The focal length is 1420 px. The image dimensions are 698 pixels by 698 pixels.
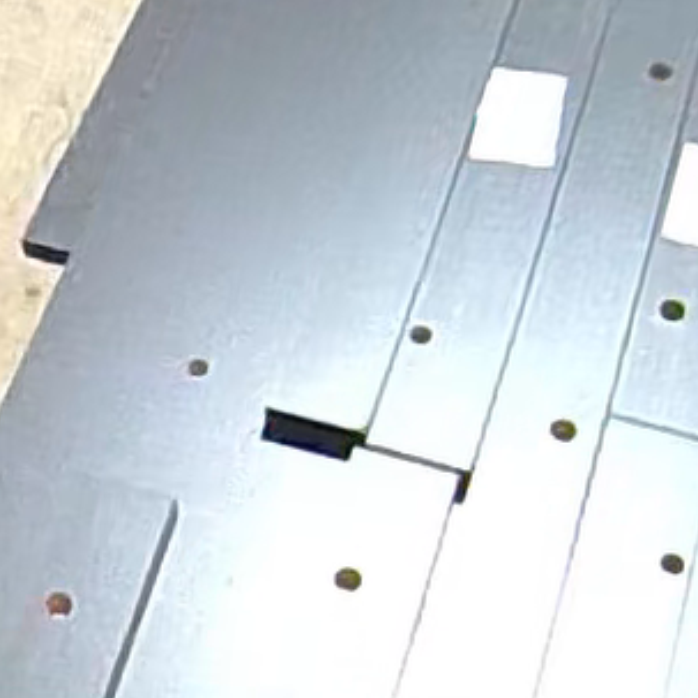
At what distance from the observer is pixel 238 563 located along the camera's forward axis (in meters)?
0.619

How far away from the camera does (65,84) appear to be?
1603 millimetres

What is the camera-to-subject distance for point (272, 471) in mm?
646

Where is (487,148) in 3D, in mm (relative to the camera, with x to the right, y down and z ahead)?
(67, -99, 734)

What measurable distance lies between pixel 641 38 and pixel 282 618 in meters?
0.370

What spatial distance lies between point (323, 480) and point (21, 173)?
0.981 meters

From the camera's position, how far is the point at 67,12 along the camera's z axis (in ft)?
5.473

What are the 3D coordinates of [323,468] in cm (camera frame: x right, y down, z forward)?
(-1.2, 5.5, 64.6)

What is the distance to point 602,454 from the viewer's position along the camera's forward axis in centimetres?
64.4

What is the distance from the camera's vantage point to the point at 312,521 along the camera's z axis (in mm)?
628

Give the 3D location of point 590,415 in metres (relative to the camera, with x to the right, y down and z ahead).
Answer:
(0.107, 0.031, 0.651)

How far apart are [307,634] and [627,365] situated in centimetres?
19.3

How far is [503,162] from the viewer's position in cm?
73.2

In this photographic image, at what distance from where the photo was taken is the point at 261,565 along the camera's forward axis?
61.8 centimetres

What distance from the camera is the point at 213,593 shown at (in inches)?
24.13
